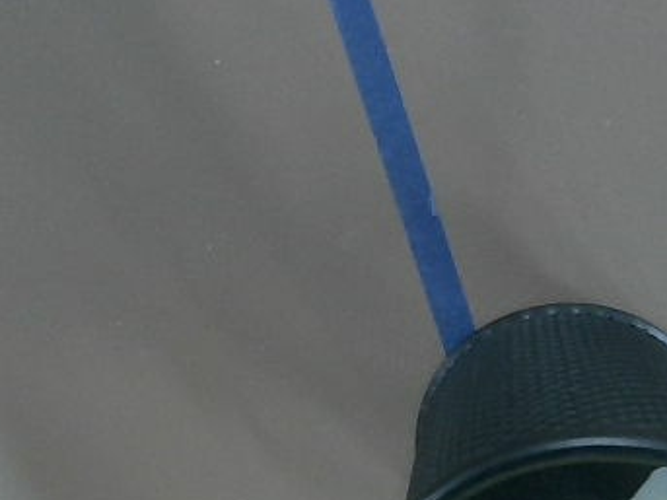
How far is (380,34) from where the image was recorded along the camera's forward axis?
0.753 feet

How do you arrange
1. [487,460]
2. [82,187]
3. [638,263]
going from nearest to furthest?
[487,460] → [638,263] → [82,187]

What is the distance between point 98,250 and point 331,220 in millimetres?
66

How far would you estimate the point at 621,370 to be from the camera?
19.0 cm

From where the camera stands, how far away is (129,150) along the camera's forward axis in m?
0.248

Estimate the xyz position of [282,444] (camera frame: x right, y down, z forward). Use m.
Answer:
(-0.014, 0.056, 0.258)

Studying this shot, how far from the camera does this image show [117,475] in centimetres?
26.9

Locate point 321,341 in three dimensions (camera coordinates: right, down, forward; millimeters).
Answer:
(-3, 25, 249)

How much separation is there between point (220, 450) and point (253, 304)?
0.149ft

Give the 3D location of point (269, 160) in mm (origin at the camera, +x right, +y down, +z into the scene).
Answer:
(-17, -23, 241)

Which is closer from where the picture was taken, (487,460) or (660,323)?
(487,460)

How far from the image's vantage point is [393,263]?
24.1 cm

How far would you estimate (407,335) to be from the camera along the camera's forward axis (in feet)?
0.801

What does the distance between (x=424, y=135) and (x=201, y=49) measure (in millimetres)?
62

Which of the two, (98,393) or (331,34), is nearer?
(331,34)

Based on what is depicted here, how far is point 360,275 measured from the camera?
0.798 feet

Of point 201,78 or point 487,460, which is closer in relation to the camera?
point 487,460

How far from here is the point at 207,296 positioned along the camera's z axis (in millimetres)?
253

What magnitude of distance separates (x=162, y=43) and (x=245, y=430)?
108 millimetres

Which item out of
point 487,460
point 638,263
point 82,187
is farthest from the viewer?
point 82,187

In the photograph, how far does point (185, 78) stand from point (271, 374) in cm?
8.3

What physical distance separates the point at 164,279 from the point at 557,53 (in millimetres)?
121

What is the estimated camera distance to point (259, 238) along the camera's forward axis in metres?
0.246
